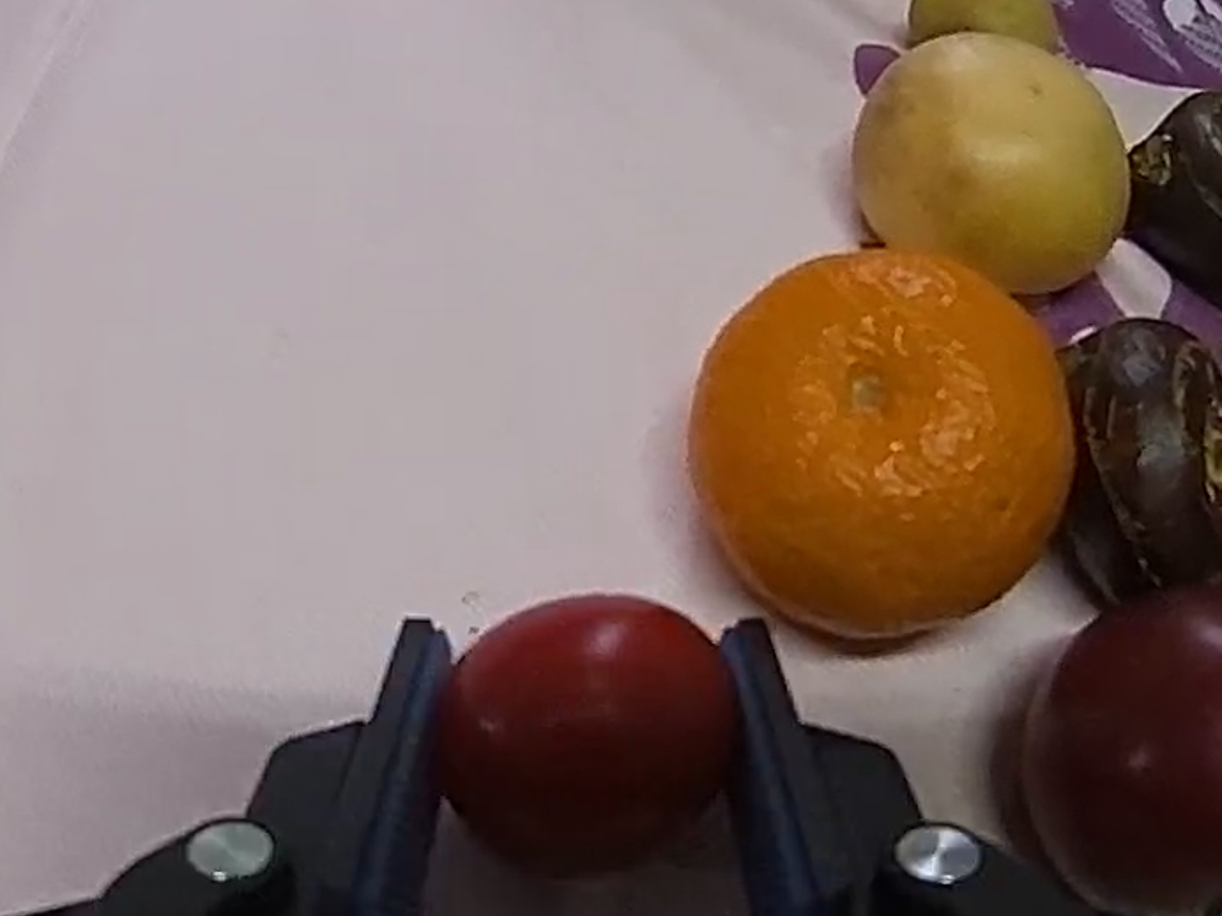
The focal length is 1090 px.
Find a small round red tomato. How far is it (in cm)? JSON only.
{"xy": [582, 736], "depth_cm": 9.9}
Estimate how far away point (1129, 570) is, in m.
0.122
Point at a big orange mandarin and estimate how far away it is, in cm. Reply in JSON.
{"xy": [878, 434], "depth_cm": 11.1}
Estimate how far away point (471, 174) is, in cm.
17.4
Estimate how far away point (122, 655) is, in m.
0.124
